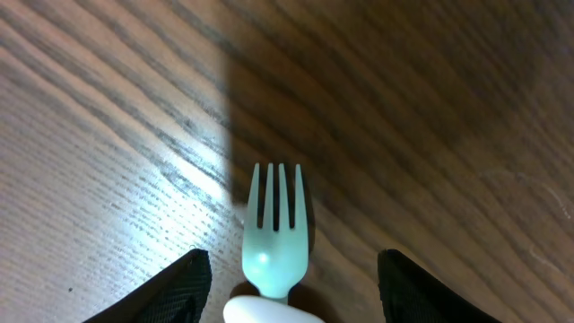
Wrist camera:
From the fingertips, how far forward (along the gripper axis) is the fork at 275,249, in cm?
1.5 cm.
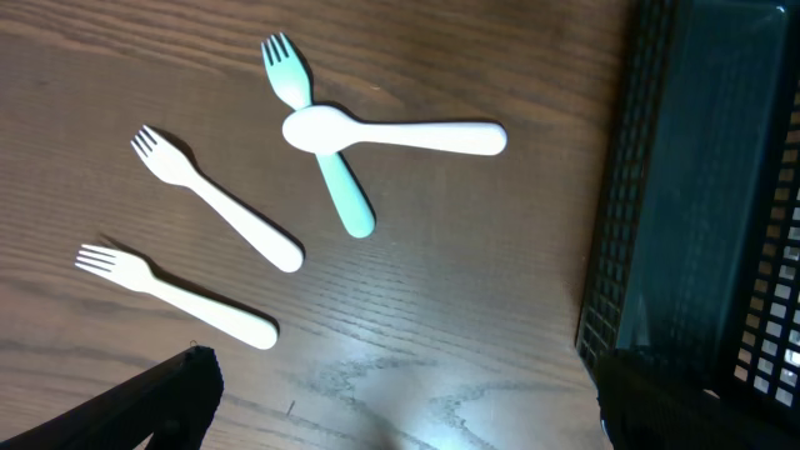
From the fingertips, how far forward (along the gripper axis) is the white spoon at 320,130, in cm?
22.0 cm.
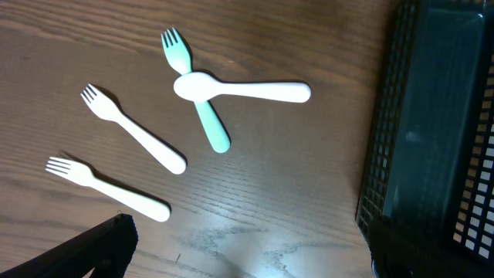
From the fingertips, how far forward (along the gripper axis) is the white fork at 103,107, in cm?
22.0 cm.
